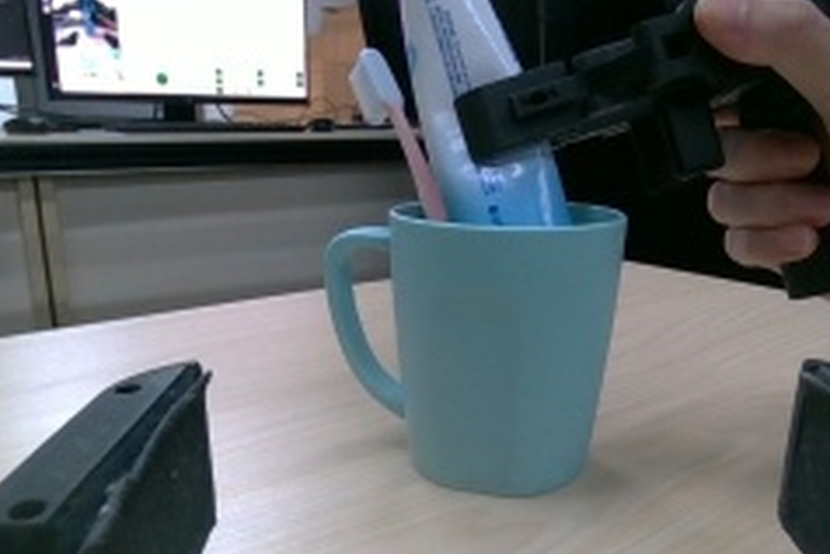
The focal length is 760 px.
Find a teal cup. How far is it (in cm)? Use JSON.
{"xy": [500, 290], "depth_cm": 25.2}
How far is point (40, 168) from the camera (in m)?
1.145
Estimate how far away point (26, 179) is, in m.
1.308
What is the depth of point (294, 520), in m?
0.264
